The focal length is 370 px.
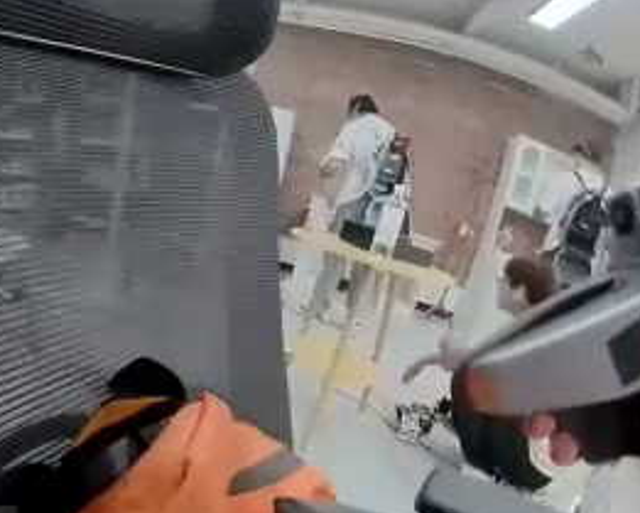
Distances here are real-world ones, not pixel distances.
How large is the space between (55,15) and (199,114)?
0.142m

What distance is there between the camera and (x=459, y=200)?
4.222 meters

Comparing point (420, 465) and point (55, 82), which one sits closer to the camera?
point (55, 82)

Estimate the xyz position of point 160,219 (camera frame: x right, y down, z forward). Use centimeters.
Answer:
(-11.6, -3.1, 26.4)

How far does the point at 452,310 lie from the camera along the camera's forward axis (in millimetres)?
4334

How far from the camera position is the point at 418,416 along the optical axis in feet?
5.776

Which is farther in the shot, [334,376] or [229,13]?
[334,376]

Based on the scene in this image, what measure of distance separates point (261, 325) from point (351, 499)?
1233 mm

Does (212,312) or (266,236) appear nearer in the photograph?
(212,312)

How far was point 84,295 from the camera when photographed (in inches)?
7.87

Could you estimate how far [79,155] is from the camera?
0.652 feet

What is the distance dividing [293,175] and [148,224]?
3.926 meters

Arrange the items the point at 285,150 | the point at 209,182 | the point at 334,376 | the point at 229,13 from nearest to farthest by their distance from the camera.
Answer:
the point at 229,13 → the point at 209,182 → the point at 334,376 → the point at 285,150

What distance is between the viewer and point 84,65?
20.2 centimetres

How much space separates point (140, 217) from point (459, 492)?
42.4 cm

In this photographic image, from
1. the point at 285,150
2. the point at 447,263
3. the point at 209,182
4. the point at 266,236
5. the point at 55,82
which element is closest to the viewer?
the point at 55,82

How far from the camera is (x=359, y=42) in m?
3.924

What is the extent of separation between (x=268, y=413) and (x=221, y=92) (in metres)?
0.306

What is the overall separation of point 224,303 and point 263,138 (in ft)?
0.555

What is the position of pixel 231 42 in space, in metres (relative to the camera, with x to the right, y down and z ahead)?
(-0.055, -0.167, 0.276)

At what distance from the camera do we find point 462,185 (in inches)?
165.21

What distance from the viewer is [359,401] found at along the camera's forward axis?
6.386 feet

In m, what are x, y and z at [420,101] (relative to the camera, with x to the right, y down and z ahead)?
(1.081, -1.554, 4.048)
